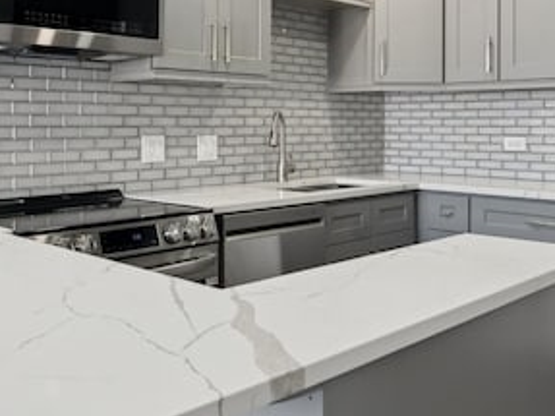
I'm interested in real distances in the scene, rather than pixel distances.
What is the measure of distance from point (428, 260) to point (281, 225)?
5.12ft

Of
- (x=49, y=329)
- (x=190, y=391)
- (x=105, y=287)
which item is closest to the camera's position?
(x=190, y=391)

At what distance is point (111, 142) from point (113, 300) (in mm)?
1994

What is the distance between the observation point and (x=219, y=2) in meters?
3.05

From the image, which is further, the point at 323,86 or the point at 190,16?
the point at 323,86

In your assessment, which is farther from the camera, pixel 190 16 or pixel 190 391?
pixel 190 16

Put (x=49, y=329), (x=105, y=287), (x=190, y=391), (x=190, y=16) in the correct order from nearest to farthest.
(x=190, y=391) → (x=49, y=329) → (x=105, y=287) → (x=190, y=16)

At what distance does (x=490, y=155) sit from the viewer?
4.19 metres

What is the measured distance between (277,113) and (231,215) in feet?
3.90

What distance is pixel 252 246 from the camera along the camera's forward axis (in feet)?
9.51

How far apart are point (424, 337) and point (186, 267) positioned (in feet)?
5.30

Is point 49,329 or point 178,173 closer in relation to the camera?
point 49,329

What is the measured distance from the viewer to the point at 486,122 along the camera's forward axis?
419cm

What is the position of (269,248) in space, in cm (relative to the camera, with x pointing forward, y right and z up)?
(298, -4, -17)

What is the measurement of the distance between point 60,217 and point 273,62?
179 cm

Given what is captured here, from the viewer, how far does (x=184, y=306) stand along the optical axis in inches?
43.9

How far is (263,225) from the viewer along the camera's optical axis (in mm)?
2956

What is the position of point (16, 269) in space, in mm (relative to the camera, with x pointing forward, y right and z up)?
(1420, -546, -128)

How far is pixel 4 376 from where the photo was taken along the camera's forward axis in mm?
814

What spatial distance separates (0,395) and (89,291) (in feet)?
1.55

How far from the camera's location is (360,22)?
4.00 meters

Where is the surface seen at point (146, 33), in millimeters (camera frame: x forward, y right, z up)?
(2689, -533, 704)

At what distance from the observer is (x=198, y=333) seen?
0.97 m
